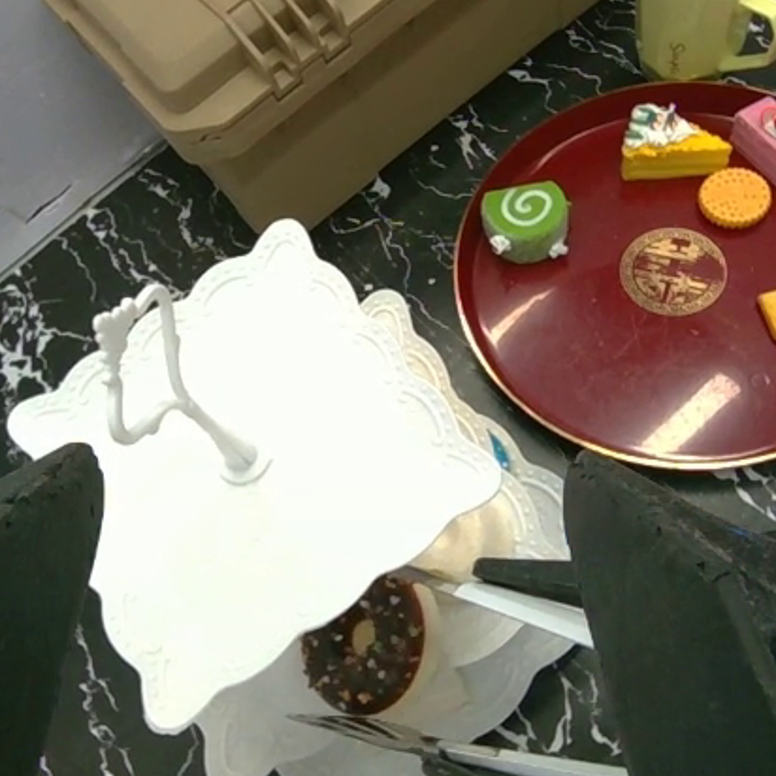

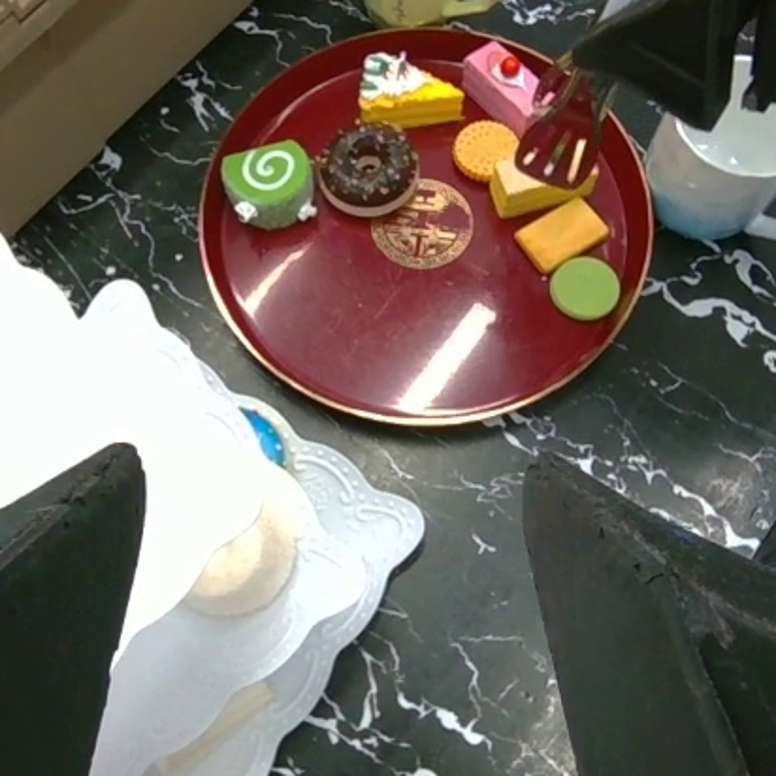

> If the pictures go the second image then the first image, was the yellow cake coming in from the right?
No.
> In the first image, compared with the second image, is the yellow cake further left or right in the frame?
Right.
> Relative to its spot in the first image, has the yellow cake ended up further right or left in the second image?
Left.
